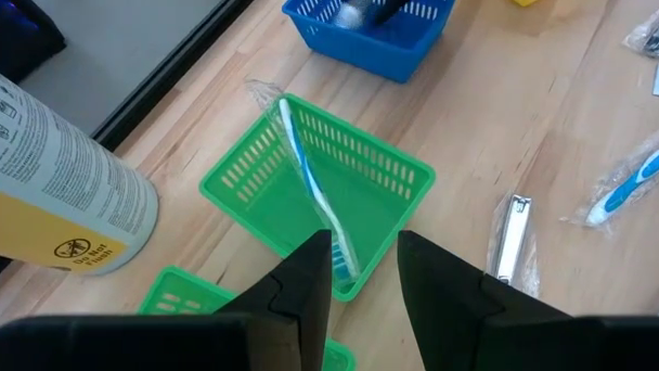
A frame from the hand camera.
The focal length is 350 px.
> How far away does the spot at pixel <507, 106> sit from the point where this was shot (centimeters)? Format: JSON
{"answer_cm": 32.7}
> Camera-to-larger green bin near <359, 190> range (centimeters)? Format: JSON
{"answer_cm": 31.2}
> How far is the spot at pixel <424, 72> to the larger green bin near <359, 190> (centimeters)? Format: JSON
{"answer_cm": 14.9}
> Camera-to-spot at pixel <298, 285> range (centimeters)? Format: JSON
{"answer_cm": 7.0}
> whats closer to the camera the spot at pixel <422, 13> or the spot at pixel <313, 316>
Format: JSON
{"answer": "spot at pixel <313, 316>"}
> Out of the spot at pixel <266, 264> and the spot at pixel <424, 72>, which is closer in? Format: JSON
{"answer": "spot at pixel <266, 264>"}
> Depth of the spot at pixel <369, 128> from the viewer (centimeters)? Format: JSON
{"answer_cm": 34.3}
> The spot at pixel <369, 128> is how far from the spot at pixel <266, 264> (centimeters)? Format: JSON
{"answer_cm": 15.9}
